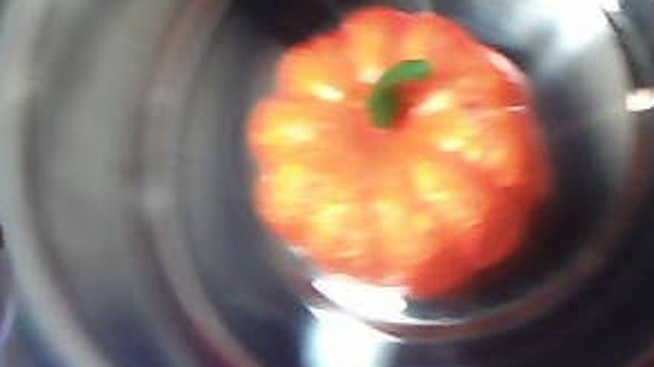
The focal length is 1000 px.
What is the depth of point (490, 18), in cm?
35.1
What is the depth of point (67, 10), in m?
0.290
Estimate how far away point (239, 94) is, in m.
0.351
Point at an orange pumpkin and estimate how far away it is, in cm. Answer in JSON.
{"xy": [397, 150], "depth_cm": 28.0}
